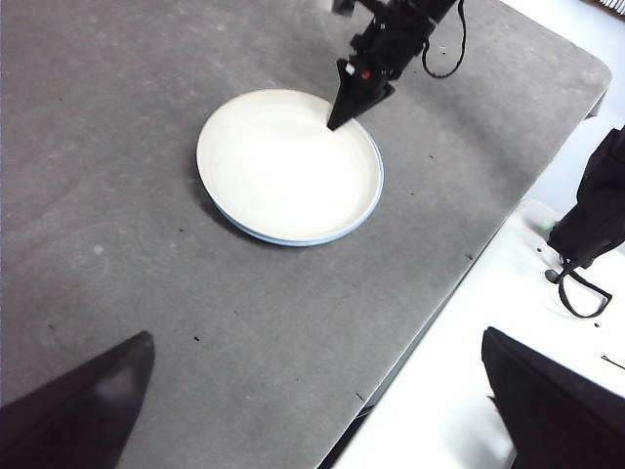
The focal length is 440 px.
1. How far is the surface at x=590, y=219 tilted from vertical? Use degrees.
11 degrees
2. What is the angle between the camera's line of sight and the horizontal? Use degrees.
54 degrees
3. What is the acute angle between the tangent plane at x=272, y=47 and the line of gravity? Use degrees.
90 degrees
